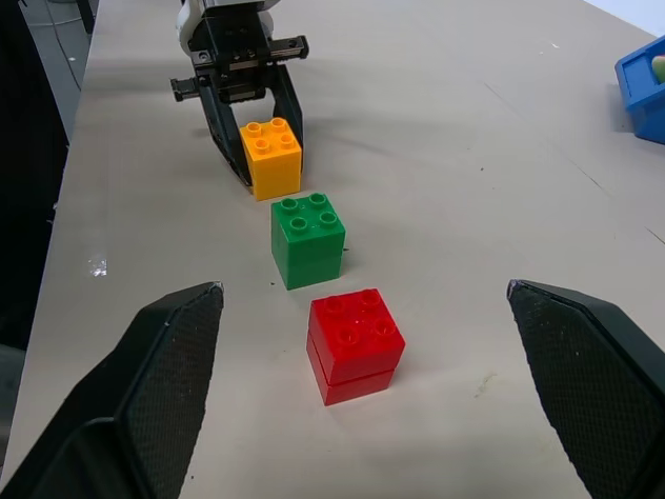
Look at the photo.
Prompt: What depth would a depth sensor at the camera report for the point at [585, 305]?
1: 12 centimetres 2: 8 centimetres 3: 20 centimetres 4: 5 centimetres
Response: 2

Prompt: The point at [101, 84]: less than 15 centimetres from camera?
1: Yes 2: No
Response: 2

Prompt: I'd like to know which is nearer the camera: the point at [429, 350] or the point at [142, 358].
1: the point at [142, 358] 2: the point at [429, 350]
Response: 1

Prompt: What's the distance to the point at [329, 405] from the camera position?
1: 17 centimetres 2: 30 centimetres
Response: 1

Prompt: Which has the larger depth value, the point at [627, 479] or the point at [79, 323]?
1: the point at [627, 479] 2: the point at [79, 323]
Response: 2

